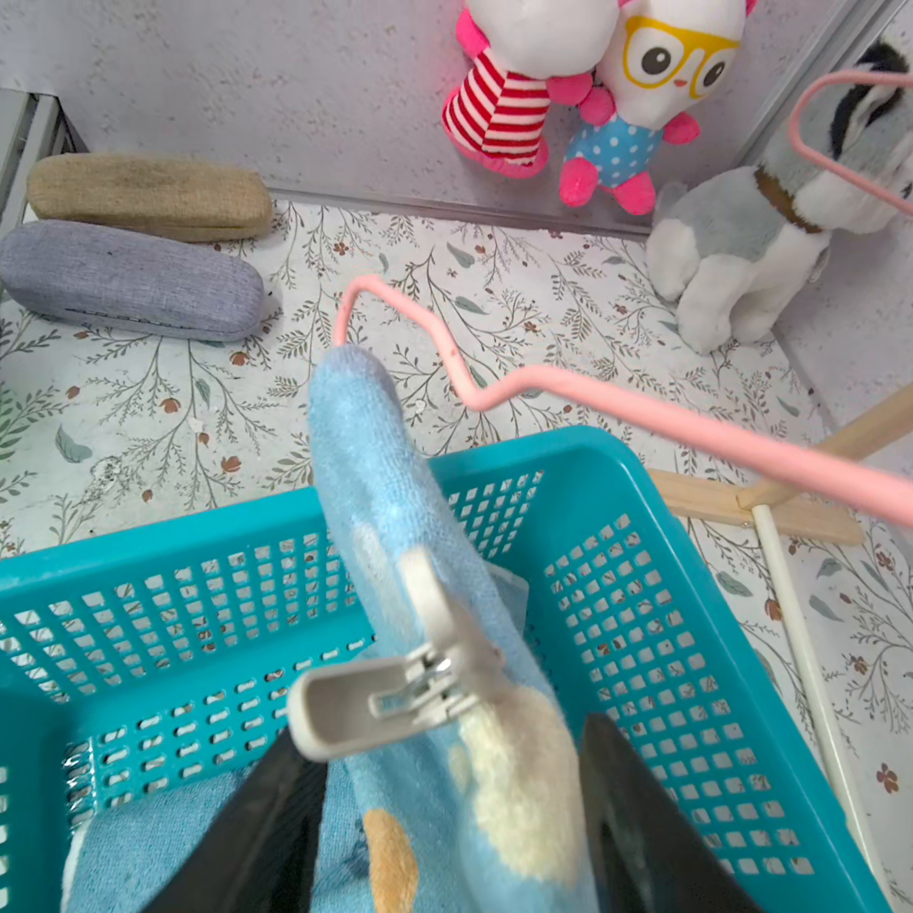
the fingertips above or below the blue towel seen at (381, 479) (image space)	below
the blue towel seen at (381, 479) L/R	left
